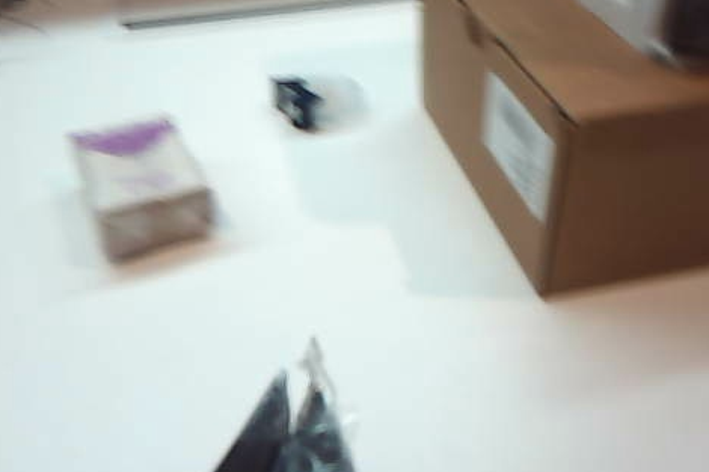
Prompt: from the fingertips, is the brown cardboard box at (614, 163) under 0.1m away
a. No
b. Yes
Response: a

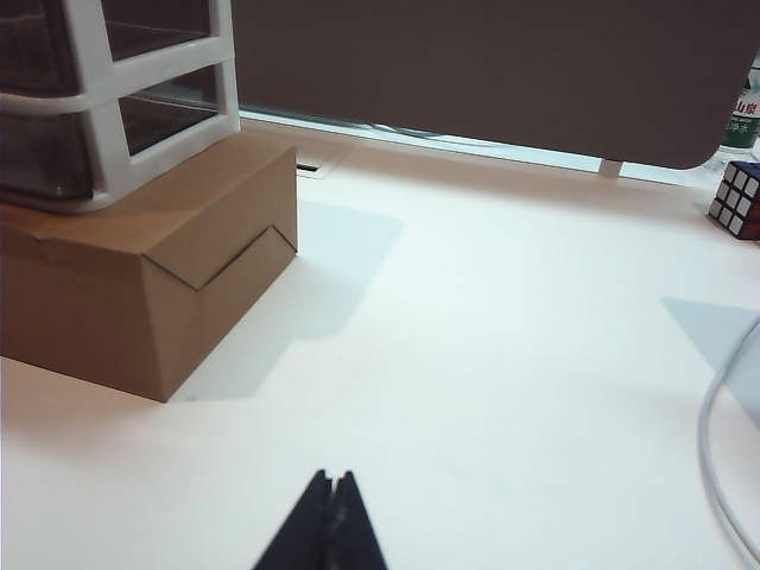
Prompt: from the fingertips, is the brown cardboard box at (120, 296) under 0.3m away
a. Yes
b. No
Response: a

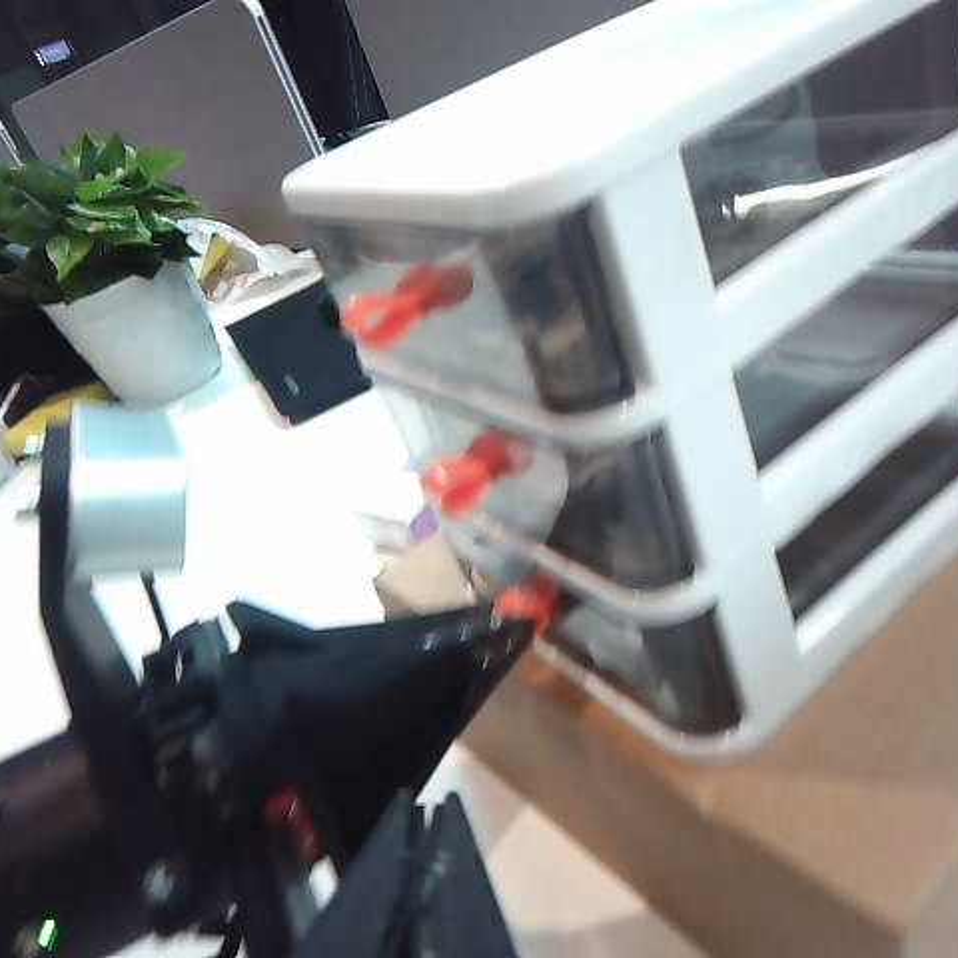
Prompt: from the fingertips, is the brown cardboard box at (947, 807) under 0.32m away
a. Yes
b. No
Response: a

